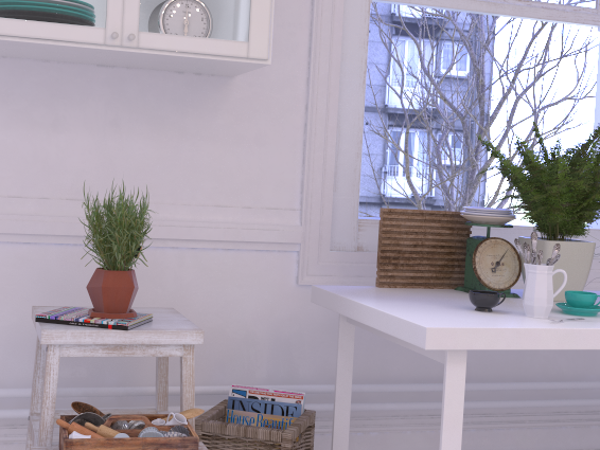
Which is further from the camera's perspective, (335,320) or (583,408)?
(583,408)

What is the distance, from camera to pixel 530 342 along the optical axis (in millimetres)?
2151

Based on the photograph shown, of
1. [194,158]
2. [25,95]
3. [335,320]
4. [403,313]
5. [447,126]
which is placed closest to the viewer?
[403,313]

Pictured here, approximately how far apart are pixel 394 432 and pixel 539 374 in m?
0.58

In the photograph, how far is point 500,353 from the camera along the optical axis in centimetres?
330

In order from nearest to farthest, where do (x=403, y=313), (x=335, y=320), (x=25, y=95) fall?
(x=403, y=313)
(x=25, y=95)
(x=335, y=320)

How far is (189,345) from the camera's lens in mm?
2355

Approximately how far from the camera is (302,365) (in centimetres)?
306

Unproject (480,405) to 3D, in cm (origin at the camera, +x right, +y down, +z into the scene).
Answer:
(61, 61, 321)

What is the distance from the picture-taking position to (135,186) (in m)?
2.85

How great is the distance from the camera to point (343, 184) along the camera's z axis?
311cm

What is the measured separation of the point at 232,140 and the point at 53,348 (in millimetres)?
972

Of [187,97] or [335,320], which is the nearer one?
[187,97]

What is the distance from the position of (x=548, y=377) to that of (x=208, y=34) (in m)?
1.77

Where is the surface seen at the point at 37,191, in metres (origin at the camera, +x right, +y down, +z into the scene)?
(-0.78, -0.10, 2.75)

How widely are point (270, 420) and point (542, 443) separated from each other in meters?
1.18

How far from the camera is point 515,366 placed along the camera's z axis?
332 centimetres

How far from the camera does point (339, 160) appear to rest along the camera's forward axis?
3097 mm

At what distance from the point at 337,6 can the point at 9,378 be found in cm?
154

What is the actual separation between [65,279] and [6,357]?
0.28 meters

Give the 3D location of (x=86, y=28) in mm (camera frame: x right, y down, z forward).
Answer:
(-549, -506, 2384)

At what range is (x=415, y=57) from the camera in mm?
6782
